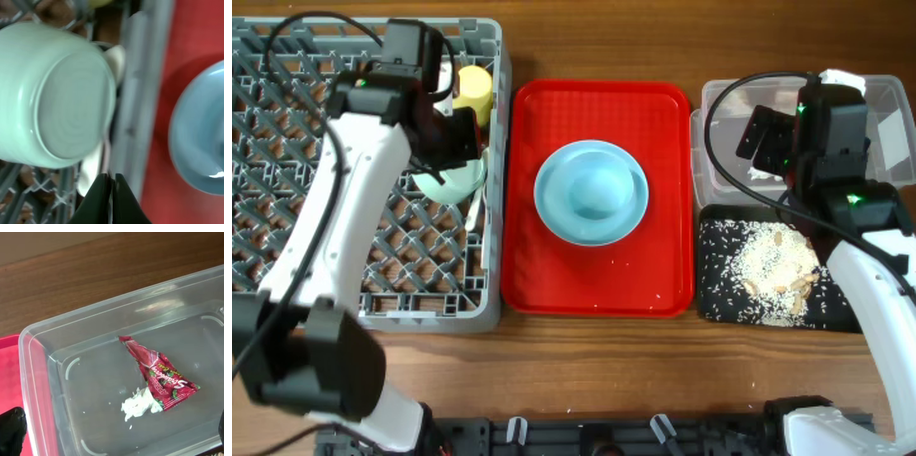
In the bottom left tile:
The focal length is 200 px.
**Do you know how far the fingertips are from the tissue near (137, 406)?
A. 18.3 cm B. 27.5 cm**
A

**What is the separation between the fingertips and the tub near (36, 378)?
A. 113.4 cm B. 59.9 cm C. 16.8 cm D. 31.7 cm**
C

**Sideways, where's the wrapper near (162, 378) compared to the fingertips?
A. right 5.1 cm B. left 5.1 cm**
A

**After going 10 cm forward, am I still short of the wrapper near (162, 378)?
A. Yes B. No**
A

